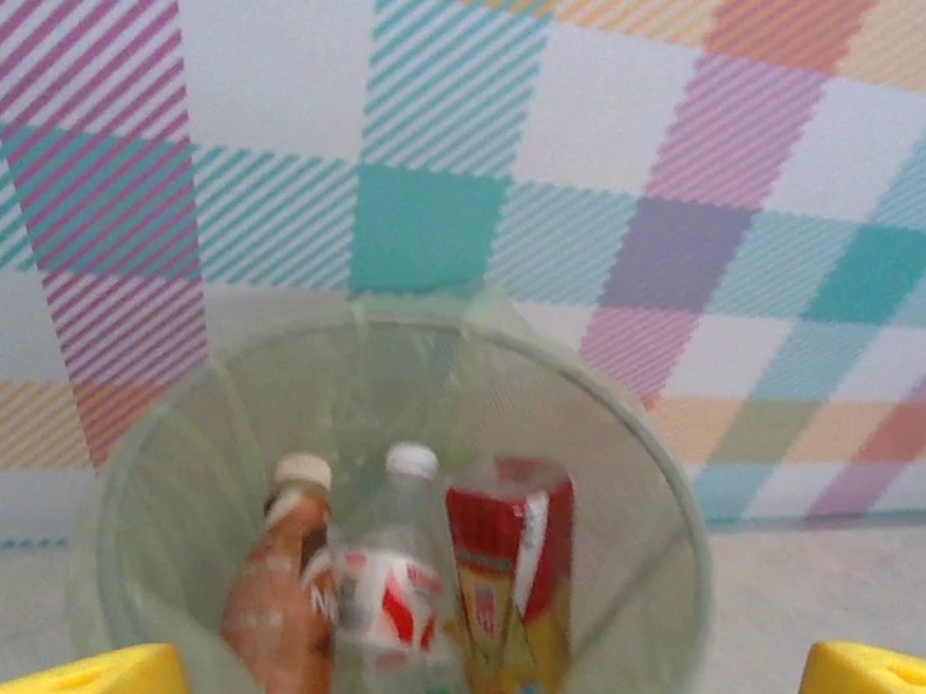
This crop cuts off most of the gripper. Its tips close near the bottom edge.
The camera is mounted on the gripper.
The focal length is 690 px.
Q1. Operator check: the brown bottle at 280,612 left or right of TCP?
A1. left

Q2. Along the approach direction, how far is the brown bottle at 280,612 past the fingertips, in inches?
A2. 7.4 in

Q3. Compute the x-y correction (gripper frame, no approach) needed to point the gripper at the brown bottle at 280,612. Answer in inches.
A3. left 3.9 in and down 6.1 in

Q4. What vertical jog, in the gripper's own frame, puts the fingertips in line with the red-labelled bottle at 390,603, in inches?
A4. down 7.0 in

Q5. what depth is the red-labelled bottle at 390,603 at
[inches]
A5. 14.6 in

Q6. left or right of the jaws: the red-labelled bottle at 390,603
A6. left

